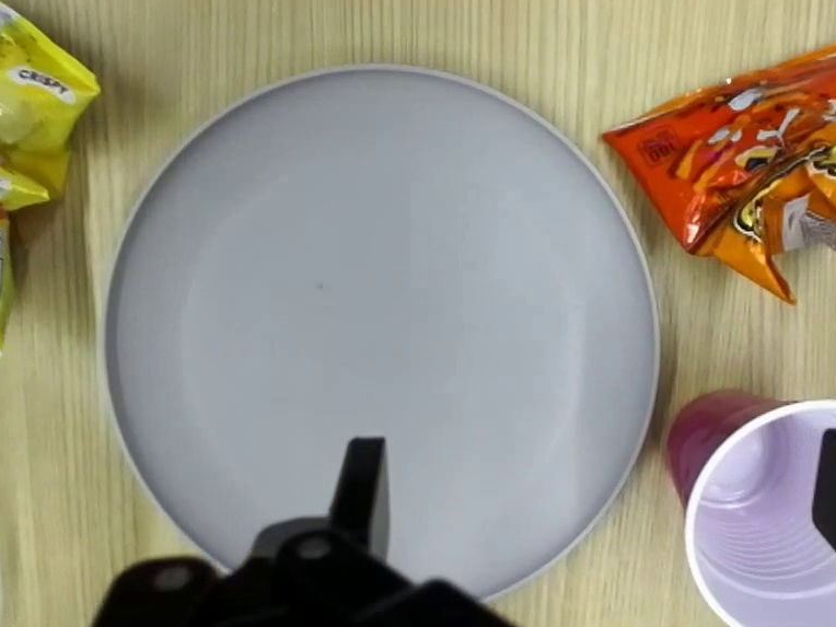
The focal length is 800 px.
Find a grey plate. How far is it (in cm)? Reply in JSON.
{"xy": [380, 283], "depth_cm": 38.6}
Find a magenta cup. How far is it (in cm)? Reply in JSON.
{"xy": [778, 584], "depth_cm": 32.4}
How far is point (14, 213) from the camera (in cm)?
39.2
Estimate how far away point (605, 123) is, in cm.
37.4
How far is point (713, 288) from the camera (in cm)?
38.3
